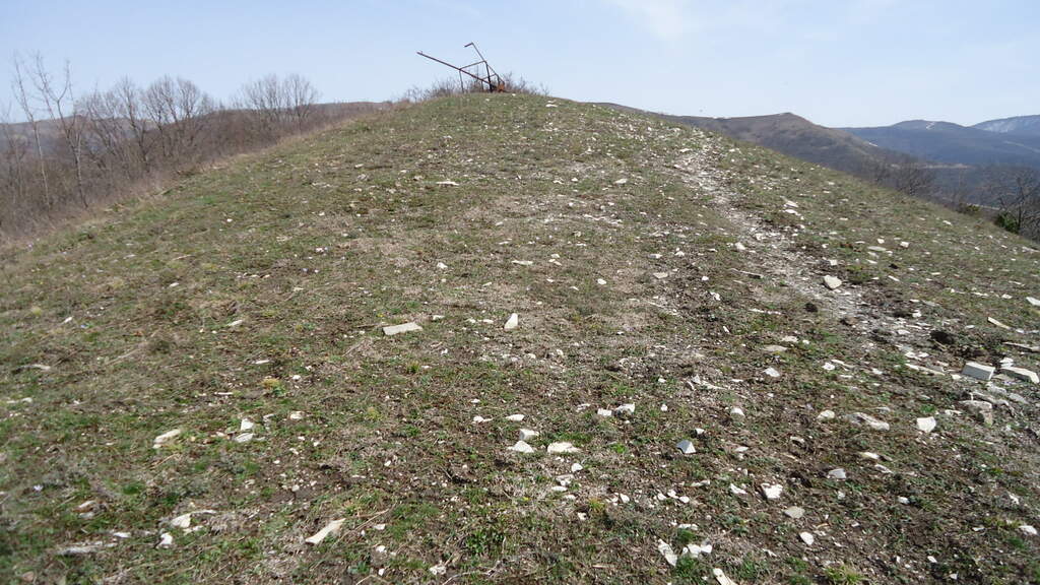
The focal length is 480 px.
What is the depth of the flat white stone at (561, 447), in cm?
281.1
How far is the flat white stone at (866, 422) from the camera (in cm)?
303.3
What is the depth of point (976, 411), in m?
3.12
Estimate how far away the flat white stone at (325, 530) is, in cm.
222.7
